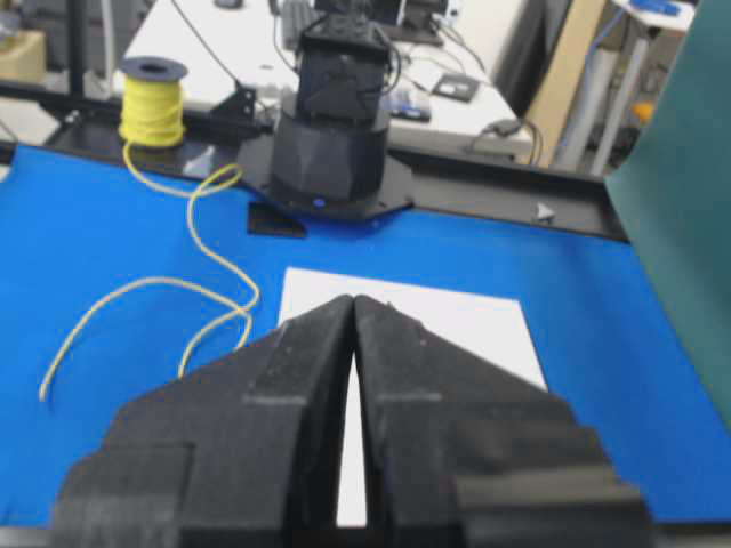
The depth of the yellow solder spool at (x=154, y=102) is 773 mm.
Depth-wise, of the spot at (x=689, y=172) and the spot at (x=407, y=281), the nearer is the spot at (x=689, y=172).
The image puts the spot at (x=423, y=284) at a depth of 652 mm.
The estimated depth of the spot at (x=17, y=66) from the camera is 2603 mm.
